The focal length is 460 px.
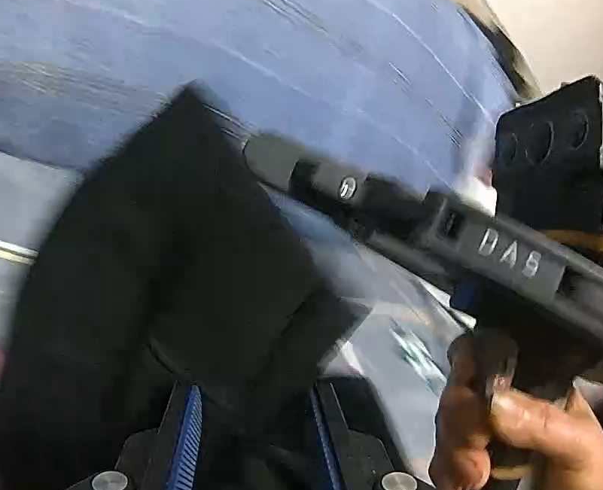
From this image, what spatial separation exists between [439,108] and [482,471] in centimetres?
68.1

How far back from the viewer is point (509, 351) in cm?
17.0

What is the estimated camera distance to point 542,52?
4.049ft

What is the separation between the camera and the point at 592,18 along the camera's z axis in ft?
4.223

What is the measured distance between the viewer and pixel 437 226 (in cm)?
13.5

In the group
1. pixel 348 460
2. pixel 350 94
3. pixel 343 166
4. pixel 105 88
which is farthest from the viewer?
pixel 350 94

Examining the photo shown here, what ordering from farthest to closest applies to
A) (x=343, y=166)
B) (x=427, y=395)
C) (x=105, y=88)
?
(x=427, y=395) > (x=105, y=88) > (x=343, y=166)

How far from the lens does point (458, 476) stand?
0.173 meters

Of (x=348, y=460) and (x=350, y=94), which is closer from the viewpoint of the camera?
(x=348, y=460)

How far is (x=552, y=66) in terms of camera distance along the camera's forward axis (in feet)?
4.296

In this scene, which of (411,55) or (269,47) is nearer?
(269,47)

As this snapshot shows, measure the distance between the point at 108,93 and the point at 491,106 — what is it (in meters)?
0.689

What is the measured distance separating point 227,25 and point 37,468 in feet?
1.458

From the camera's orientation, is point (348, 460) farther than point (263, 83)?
No

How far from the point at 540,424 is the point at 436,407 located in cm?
33.7

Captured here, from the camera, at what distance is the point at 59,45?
349mm

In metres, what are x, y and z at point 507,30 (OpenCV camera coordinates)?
(0.574, -0.594, 1.084)

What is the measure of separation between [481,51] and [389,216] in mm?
783

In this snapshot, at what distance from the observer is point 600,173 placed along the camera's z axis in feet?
0.485

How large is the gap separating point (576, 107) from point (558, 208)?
44 mm

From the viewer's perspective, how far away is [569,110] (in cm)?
16.9

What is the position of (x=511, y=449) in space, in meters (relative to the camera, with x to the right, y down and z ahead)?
(0.093, 0.085, 0.171)

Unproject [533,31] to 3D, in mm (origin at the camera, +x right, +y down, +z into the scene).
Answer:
(703, -645, 1151)
